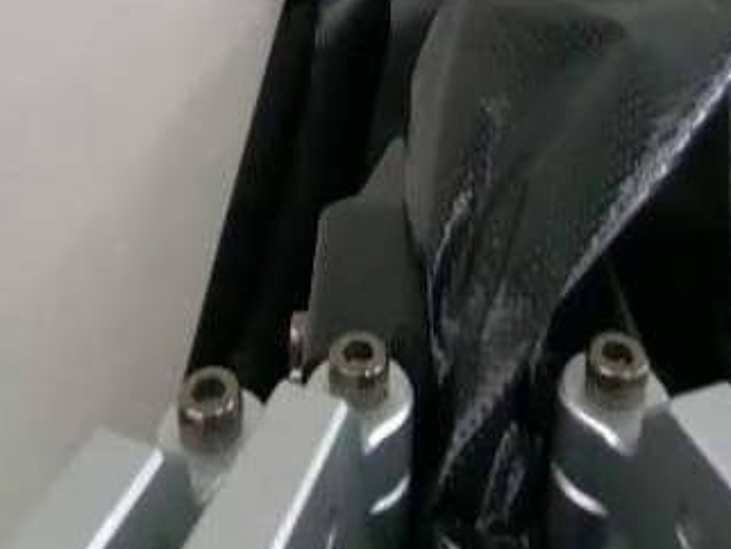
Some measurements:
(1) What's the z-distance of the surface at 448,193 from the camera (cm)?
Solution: Close to 10.0 centimetres.
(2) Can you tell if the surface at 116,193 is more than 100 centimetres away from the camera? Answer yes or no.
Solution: No
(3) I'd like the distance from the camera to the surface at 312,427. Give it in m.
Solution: About 0.081 metres.
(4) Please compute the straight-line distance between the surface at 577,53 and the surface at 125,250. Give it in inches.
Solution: ~13.7 inches
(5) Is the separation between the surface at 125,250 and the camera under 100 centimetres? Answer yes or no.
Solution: Yes
